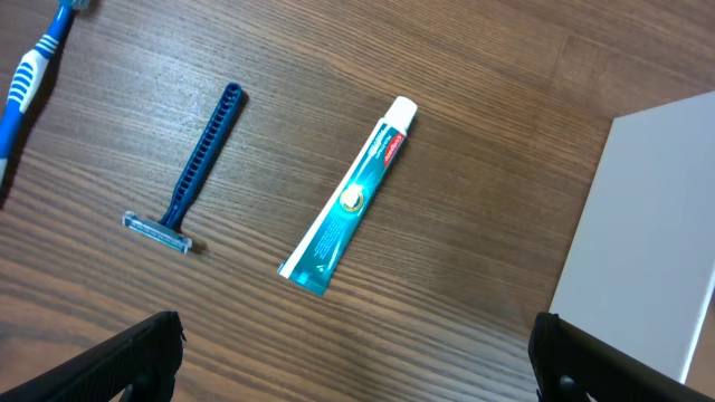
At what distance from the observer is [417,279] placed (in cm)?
26.0

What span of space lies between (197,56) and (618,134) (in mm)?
306

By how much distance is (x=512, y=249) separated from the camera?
26.9 cm

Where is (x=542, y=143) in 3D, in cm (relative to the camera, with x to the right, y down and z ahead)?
(13.9, -4.4, 27.2)

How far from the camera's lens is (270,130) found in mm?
248

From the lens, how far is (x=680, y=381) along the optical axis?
0.560 ft

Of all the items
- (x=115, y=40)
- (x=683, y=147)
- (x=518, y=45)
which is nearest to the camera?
(x=683, y=147)

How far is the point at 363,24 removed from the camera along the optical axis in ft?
0.84

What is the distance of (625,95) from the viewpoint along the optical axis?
281mm

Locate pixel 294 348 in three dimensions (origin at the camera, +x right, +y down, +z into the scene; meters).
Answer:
(-0.044, 0.102, 0.250)

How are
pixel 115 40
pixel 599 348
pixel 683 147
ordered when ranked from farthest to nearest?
pixel 115 40 → pixel 683 147 → pixel 599 348

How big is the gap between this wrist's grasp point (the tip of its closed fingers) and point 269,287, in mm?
166

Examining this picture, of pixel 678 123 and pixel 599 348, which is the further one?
pixel 678 123

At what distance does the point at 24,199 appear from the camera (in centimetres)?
22.9

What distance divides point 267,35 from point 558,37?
0.22m

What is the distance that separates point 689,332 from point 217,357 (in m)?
0.27

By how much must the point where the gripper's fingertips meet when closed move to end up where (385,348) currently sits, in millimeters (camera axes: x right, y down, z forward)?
(21, 71, 162)

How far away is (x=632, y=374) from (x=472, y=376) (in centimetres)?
23.0

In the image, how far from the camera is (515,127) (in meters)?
0.27

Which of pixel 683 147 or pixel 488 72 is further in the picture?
pixel 488 72

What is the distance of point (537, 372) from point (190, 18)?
0.28 metres

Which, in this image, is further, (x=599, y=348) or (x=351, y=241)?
(x=351, y=241)

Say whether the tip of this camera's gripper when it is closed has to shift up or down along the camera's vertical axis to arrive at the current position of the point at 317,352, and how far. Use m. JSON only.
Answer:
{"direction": "down", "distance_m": 0.071}

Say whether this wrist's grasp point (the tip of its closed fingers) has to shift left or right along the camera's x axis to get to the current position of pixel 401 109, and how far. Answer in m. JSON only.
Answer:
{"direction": "right", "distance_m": 0.030}

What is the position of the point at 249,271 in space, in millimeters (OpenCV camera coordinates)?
(-74, 48, 246)

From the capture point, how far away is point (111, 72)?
0.773ft

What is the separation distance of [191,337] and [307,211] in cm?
11.5
